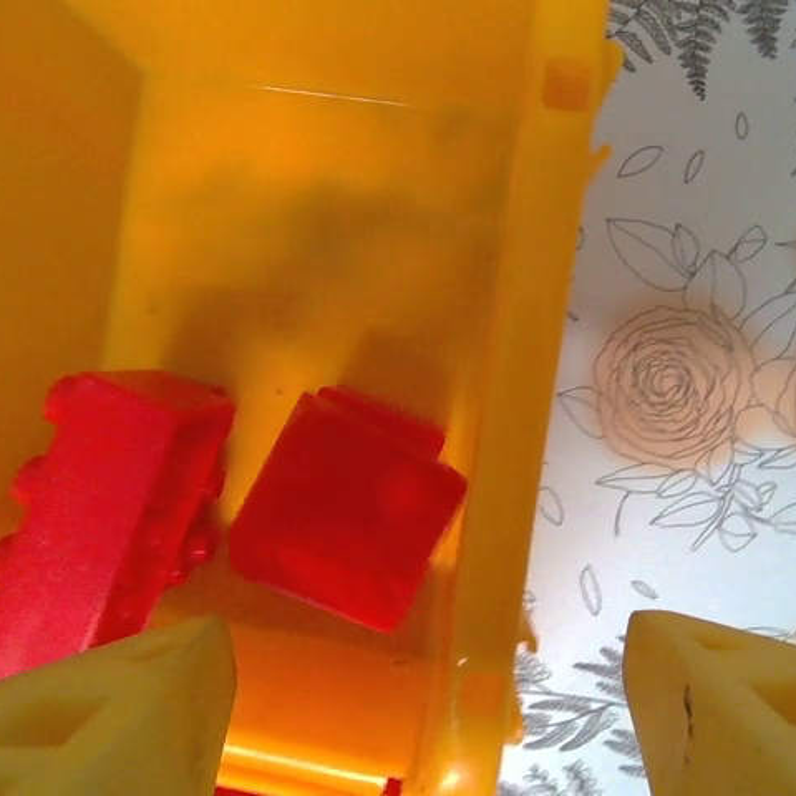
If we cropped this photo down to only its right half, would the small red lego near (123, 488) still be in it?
no
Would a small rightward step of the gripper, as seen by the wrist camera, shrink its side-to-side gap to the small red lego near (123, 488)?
no
